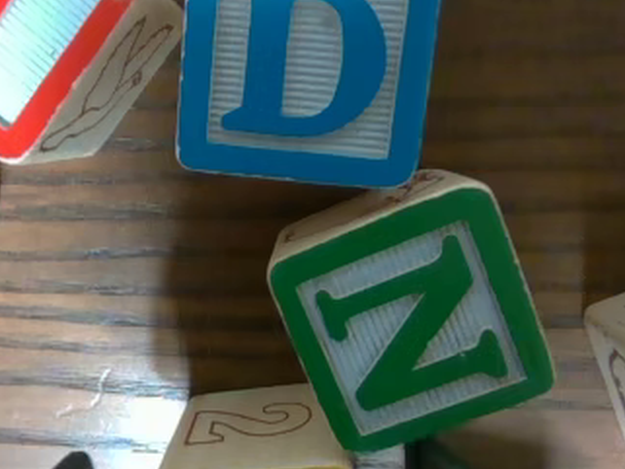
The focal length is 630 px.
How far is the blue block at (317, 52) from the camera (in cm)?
7.6
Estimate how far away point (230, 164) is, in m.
0.079
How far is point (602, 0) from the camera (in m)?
0.097
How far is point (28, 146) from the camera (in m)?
0.082
